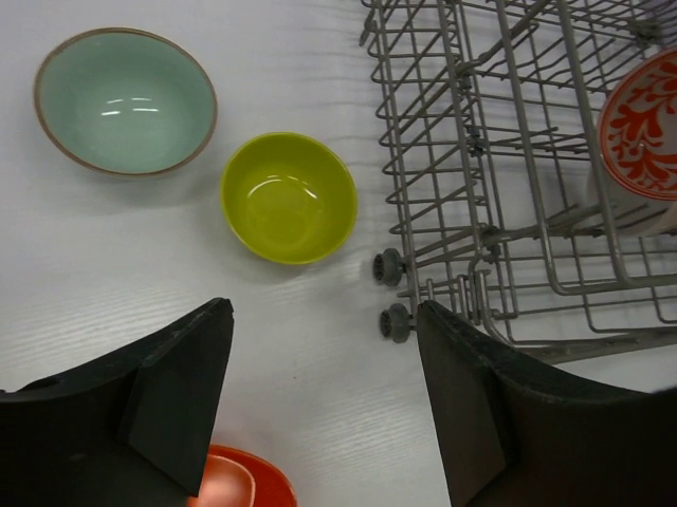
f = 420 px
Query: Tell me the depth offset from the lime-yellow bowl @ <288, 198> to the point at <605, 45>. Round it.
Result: The distance from the camera to the point at <605, 45> exceeds that to the lime-yellow bowl @ <288, 198> by 17 cm.
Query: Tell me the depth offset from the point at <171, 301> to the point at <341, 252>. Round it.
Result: The distance from the camera to the point at <341, 252> exceeds that to the point at <171, 301> by 6 cm.
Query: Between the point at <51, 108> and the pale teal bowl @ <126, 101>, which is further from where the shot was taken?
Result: Of the pale teal bowl @ <126, 101> and the point at <51, 108>, the more distant from the viewpoint is the pale teal bowl @ <126, 101>.
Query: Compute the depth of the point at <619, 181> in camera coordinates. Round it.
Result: Relative to the camera, the point at <619, 181> sits at a depth of 35 cm.
